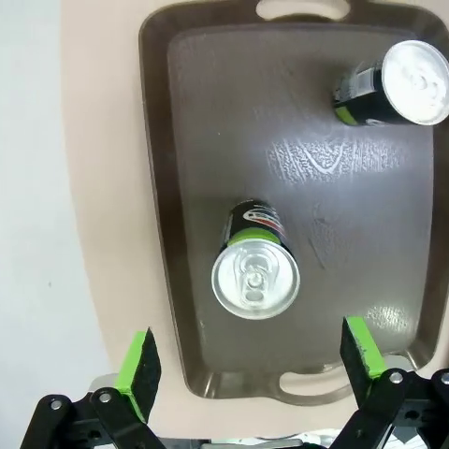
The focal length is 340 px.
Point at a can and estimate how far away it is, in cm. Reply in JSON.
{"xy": [254, 270], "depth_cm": 19.8}
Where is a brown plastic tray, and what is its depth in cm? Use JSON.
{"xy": [244, 126], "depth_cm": 28.8}
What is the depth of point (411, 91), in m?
0.17
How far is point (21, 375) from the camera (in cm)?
38.4
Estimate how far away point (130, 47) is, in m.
0.27
